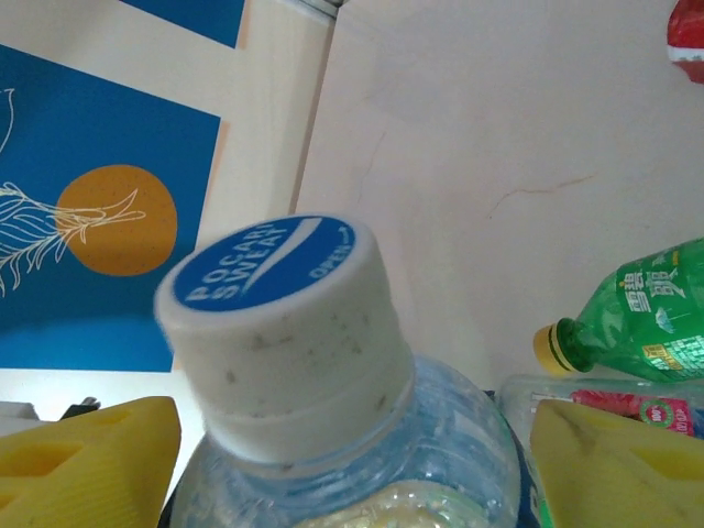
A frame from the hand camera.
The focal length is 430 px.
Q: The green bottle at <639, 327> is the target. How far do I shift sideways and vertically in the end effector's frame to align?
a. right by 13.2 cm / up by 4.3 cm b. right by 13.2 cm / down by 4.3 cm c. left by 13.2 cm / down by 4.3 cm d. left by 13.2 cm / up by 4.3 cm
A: b
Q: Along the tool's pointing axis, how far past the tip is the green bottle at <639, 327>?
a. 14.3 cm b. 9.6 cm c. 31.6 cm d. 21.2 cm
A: b
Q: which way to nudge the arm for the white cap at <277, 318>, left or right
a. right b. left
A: b
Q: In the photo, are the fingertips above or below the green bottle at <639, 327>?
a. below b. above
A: a
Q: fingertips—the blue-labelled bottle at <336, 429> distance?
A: 1.9 cm
